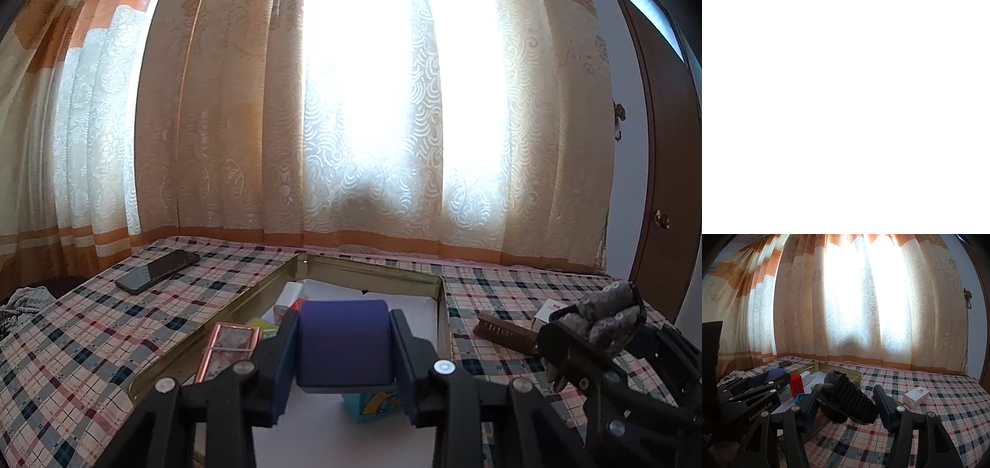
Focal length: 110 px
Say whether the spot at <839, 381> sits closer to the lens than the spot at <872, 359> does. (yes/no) yes
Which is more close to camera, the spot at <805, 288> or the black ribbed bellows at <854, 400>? the black ribbed bellows at <854, 400>
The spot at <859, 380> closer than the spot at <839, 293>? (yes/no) yes
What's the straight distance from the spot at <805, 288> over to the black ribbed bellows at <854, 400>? roughly 64.5 centimeters
